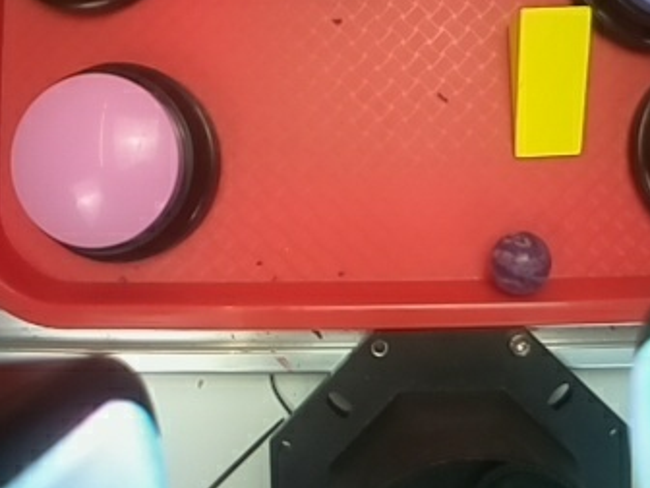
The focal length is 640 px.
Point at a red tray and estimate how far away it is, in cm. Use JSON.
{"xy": [397, 105], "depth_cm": 28.9}
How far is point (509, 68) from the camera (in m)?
0.29
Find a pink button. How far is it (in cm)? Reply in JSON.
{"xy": [107, 161], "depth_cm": 25.0}
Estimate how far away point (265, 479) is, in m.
0.28
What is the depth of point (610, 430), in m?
0.28
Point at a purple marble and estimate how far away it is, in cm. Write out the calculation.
Location: (521, 260)
Edge pixels: (520, 233), (520, 295)
Size in the image = 295 - 233 = 62 px
Physical size ~ 2.7 cm
Depth = focal length * physical size / size in the image = 640 * 2.7 / 62 = 27.9 cm
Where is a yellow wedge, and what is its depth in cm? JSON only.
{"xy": [550, 78], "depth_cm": 27.6}
